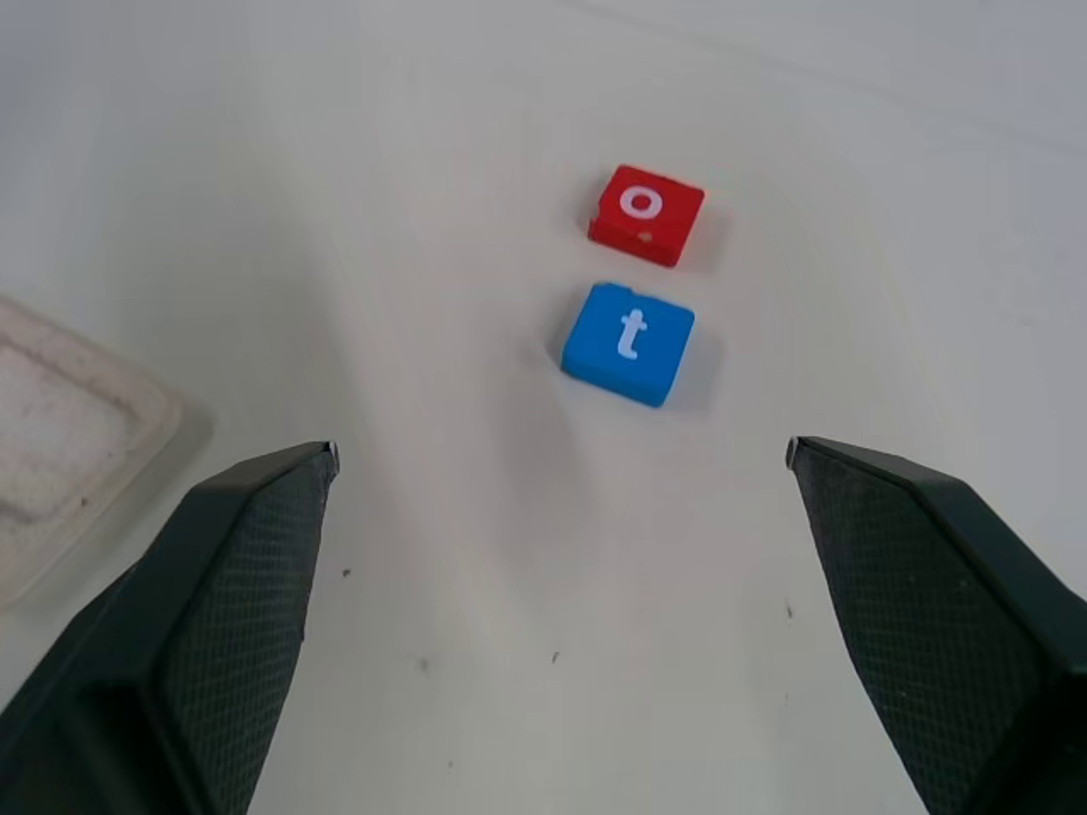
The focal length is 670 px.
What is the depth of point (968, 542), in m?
0.067
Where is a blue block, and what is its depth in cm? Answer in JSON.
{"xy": [629, 338], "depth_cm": 18.7}
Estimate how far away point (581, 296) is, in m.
0.206
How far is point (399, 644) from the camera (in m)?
0.151
